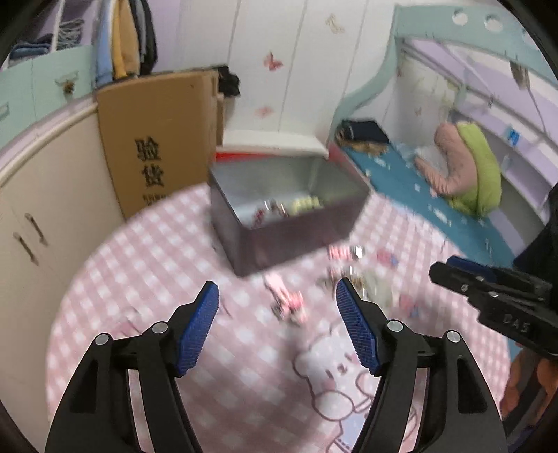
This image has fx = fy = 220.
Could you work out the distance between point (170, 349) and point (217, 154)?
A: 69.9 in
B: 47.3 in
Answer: B
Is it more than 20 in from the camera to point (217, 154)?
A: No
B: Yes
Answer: B
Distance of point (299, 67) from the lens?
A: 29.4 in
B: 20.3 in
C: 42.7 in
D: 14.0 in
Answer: C
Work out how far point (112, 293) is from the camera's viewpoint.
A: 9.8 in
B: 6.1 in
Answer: B
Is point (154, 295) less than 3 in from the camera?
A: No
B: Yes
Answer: A
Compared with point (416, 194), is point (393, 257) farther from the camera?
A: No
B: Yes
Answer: A
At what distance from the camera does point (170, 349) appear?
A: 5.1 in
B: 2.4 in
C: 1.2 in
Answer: B
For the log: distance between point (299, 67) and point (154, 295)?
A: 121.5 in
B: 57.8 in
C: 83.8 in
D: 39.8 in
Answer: B
